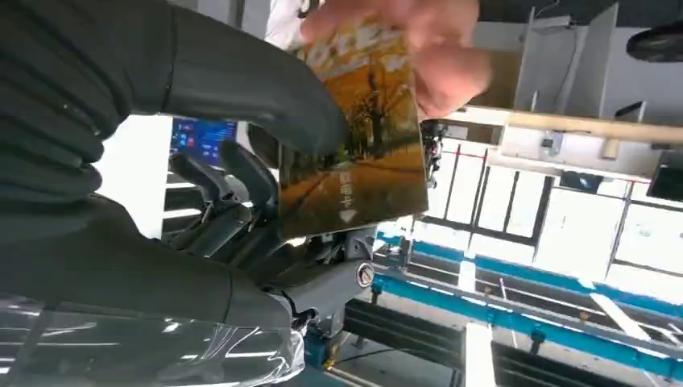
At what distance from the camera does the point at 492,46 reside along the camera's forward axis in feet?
9.034
